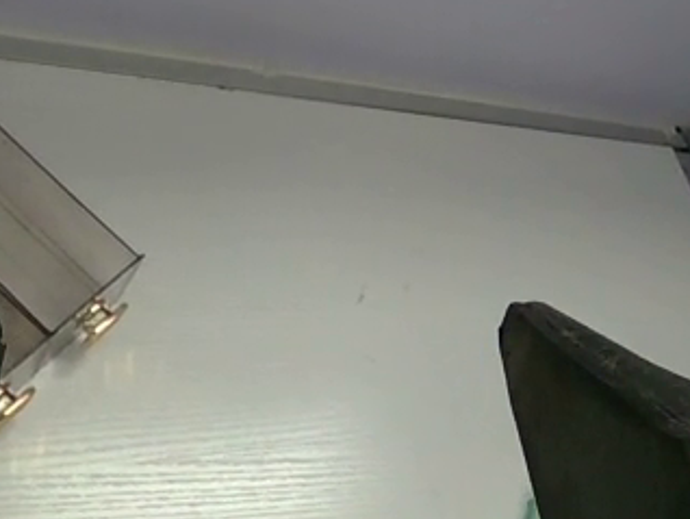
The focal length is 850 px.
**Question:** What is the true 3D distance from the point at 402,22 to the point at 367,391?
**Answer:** about 32.6 centimetres

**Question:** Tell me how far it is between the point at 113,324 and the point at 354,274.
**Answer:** about 21.1 centimetres

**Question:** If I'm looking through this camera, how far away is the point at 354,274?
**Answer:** about 67.5 centimetres

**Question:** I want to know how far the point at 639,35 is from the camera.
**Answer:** about 83.7 centimetres

